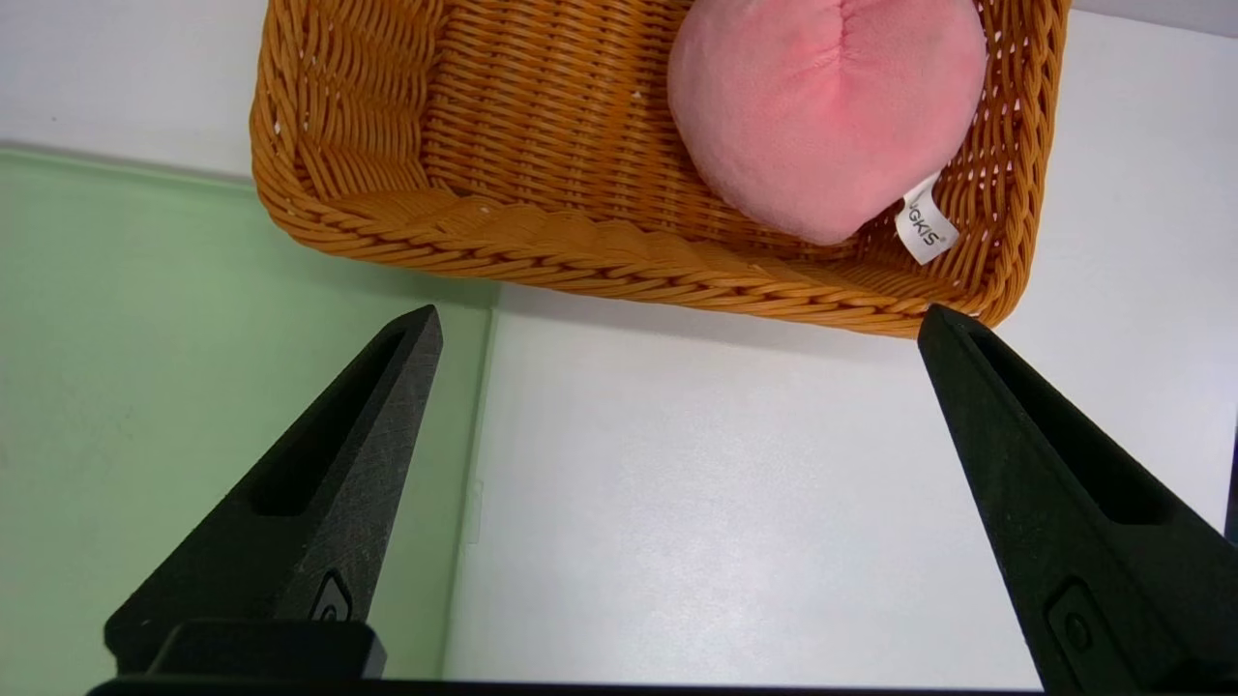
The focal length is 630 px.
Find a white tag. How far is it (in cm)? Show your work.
Position in the image: (926, 222)
Endpoints: (897, 230), (942, 214)
Apparent size = sqrt((942 - 897)^2 + (230 - 214)^2) = 48 px
Real size ≈ 1.9 cm
Distance from the camera = focal length * real size / apparent size = 630 * 1.9 / 48 = 24.9 cm
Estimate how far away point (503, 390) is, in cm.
31.3
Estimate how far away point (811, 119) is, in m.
0.229
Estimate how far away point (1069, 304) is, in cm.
34.0
